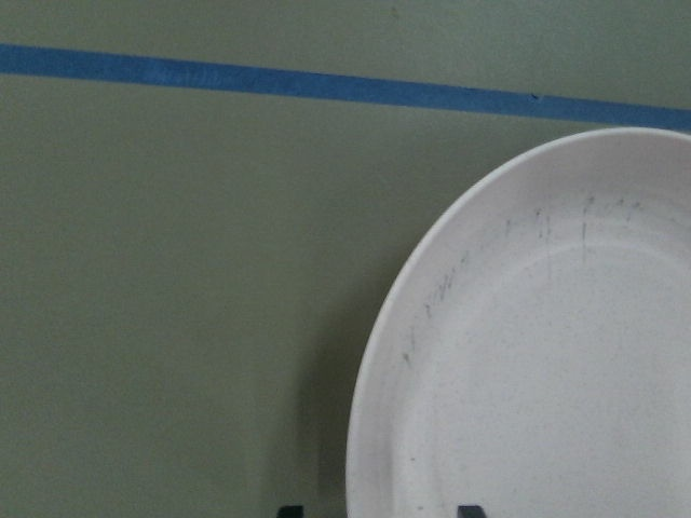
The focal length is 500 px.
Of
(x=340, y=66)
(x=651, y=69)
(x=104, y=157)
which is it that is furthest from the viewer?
(x=651, y=69)

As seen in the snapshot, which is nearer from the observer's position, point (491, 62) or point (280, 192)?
point (280, 192)

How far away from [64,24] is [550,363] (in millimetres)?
207

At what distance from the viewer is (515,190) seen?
174 mm

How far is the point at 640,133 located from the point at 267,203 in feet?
0.43

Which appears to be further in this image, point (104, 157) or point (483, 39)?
point (483, 39)

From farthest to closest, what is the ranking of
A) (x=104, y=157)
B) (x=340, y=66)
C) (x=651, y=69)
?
(x=651, y=69) > (x=340, y=66) > (x=104, y=157)

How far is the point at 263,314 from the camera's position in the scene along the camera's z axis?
0.17 m

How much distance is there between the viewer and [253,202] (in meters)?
0.18

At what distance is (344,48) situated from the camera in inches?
7.45

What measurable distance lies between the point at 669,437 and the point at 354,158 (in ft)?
0.54

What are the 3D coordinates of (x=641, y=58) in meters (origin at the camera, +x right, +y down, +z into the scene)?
(0.131, -0.090, 0.222)

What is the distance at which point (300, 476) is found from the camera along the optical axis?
172mm

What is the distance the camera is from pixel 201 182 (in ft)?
0.57

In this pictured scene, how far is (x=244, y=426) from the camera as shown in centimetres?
16.9

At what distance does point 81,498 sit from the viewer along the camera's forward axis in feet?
0.51

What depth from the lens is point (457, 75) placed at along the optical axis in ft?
0.66

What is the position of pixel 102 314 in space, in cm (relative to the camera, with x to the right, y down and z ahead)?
(-7.9, 1.7, 16.2)

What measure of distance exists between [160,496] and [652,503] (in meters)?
0.18

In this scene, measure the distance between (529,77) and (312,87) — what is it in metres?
0.09

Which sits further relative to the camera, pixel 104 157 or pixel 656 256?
pixel 656 256

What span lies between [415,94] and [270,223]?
7.6cm

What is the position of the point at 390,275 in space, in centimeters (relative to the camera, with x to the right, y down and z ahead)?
(1.6, 0.5, 18.6)
